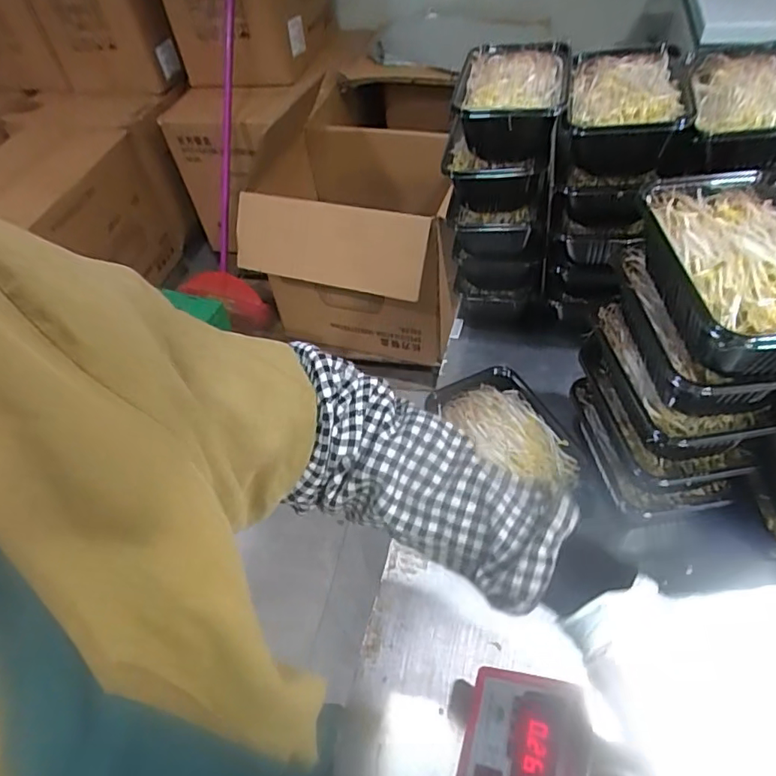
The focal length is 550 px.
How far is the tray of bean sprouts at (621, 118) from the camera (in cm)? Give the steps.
Edges: (628, 48), (628, 176)
True span ≈ 13.4 cm
Span in the image = 176 - 48 = 128 px
Depth = focal length · true span / span in the image = 550 · 13.4 / 128 = 57.6 cm
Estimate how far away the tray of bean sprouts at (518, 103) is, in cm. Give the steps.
Edges: (511, 45), (511, 162)
True span ≈ 13.3 cm
Span in the image = 162 - 45 = 117 px
Depth = focal length · true span / span in the image = 550 · 13.3 / 117 = 62.5 cm
